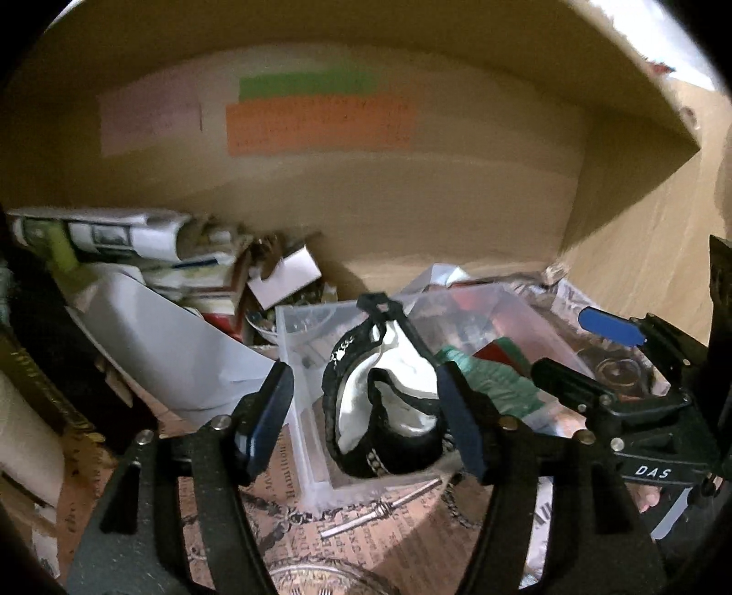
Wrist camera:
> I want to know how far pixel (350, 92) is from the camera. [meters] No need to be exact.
It's roughly 0.24 meters from the lens.
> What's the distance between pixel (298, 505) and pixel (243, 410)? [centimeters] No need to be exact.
Estimated: 15 centimeters.
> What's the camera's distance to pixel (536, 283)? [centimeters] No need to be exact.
I'd say 44 centimeters.
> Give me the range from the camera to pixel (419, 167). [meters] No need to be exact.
Looks like 0.30 meters.
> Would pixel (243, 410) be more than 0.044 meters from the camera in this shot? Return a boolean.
True
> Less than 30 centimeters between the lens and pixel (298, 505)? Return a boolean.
True
